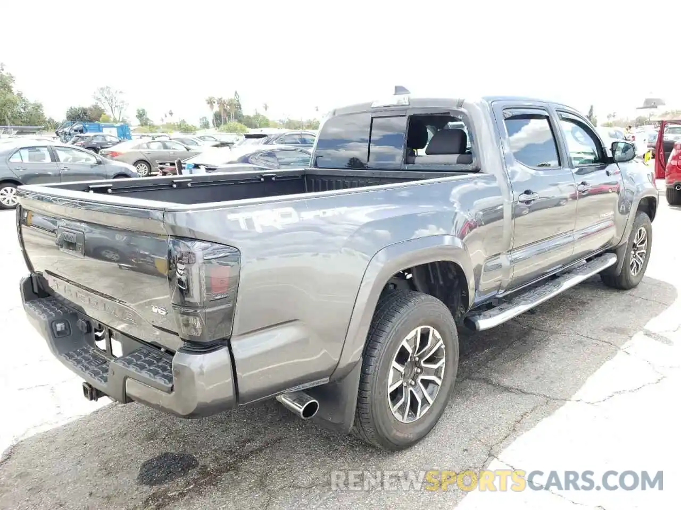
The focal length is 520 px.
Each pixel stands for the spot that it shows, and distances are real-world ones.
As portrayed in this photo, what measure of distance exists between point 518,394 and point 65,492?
272 cm

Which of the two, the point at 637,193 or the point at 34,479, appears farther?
the point at 637,193

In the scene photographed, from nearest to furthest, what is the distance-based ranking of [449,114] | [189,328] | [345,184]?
[189,328] < [449,114] < [345,184]

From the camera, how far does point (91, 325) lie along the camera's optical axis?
2.76 m

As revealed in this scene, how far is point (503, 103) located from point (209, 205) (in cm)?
250

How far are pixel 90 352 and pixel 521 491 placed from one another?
231 cm

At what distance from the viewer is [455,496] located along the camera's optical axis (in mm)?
2551

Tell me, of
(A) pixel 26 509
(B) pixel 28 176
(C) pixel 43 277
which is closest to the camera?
(A) pixel 26 509

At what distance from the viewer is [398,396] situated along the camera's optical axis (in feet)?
9.40

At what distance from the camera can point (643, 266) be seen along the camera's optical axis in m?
5.73

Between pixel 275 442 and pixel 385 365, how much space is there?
35.0 inches

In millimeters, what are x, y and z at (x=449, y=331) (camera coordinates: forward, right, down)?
(3021, 630, 443)

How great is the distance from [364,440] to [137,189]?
2.24m

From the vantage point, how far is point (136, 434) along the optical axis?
3143mm

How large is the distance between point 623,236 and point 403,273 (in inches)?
126

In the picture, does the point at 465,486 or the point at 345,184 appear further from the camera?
the point at 345,184

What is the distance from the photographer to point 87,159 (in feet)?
42.4

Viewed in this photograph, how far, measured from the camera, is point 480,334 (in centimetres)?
454

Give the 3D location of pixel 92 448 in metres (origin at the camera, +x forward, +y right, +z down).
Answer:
(3.02, -1.43, 1.12)

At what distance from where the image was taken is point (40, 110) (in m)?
68.3

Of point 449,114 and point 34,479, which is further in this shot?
point 449,114

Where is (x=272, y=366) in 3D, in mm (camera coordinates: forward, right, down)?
(2193, -284, 468)

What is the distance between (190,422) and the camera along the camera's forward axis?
326 centimetres
